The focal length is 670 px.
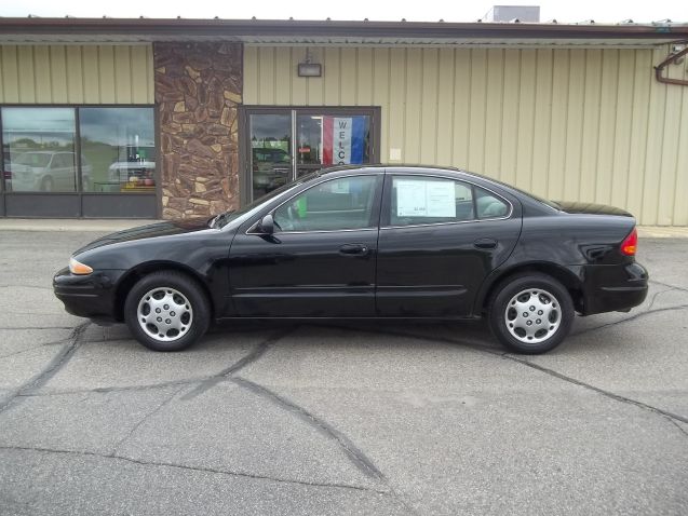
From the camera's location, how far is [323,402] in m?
4.41

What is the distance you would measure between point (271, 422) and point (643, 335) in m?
3.76

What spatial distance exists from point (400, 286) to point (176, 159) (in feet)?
29.4

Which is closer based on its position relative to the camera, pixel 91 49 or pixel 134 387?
pixel 134 387

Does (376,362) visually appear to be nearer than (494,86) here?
Yes

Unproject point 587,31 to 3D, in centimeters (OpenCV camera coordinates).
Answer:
(413, -384, 1132)

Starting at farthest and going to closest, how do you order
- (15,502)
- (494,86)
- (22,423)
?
1. (494,86)
2. (22,423)
3. (15,502)

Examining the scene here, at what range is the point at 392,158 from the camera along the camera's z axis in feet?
43.0

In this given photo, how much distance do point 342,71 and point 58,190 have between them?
6.36 meters

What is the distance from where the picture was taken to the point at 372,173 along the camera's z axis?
220 inches

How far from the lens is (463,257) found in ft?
17.6

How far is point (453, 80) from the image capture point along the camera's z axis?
12.9 meters

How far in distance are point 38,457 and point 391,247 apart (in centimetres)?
292

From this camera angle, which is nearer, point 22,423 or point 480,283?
point 22,423

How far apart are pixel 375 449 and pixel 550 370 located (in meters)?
1.97

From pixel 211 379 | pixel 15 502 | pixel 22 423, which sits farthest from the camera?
pixel 211 379

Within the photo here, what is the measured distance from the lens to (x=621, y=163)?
13129 mm

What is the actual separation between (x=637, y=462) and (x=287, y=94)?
10.7m

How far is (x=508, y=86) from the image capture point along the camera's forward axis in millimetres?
12865

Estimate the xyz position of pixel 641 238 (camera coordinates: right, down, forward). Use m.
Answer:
(5.32, -0.36, 11.93)

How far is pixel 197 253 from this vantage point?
5321mm

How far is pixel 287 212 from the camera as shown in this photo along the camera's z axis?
17.9 feet

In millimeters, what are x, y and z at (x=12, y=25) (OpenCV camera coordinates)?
(-5694, -3997, 11450)
